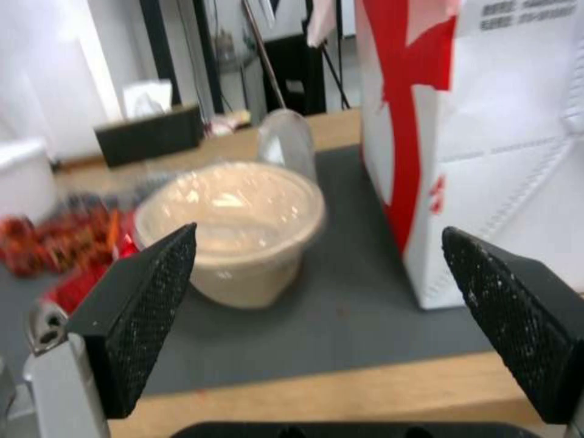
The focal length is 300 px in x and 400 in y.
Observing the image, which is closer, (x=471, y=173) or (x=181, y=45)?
(x=471, y=173)

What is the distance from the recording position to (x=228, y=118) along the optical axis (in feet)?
4.42

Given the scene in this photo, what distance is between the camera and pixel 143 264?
0.297ft

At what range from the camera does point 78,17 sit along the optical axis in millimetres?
702

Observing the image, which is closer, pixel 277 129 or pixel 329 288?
pixel 329 288

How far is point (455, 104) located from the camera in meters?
0.17

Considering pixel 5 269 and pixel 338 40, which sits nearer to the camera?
pixel 5 269

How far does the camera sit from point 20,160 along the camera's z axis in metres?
0.48

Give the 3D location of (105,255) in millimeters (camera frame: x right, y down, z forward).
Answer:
(-239, 35, 368)

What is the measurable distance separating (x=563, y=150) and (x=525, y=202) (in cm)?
3.0

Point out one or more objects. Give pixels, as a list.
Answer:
- bowl (235, 227)

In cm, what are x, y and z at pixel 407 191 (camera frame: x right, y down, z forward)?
(9.2, -1.6, 23.7)

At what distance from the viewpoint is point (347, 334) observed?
23.4cm

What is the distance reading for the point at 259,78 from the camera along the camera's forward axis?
2407mm

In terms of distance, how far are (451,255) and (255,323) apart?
0.618ft

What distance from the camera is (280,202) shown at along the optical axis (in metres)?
0.32

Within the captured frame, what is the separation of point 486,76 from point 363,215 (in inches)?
8.13

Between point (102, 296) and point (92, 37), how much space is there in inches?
33.56
